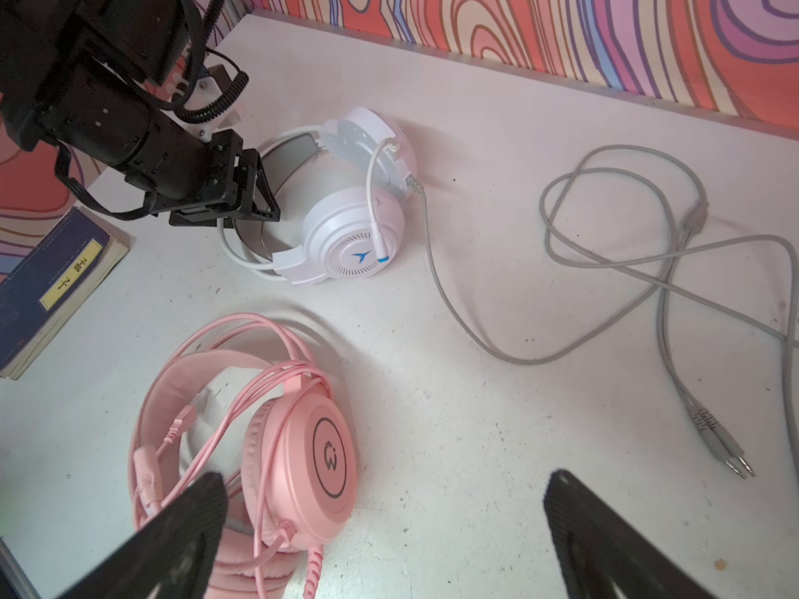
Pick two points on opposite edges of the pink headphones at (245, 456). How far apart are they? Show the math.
Actual size ≈ 15.6 cm
Edge pixels: (131, 456), (355, 456)
Size in the image = 355 - 131 = 224 px
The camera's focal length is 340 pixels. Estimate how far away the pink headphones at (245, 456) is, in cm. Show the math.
Depth = focal length * actual size / size in the image = 340 * 15.6 / 224 = 23.7 cm
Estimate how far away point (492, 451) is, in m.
0.280
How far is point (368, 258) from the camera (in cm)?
31.5
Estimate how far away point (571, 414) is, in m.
0.280
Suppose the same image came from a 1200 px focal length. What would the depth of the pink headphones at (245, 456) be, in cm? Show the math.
Depth = focal length * actual size / size in the image = 1200 * 15.6 / 224 = 83.6 cm
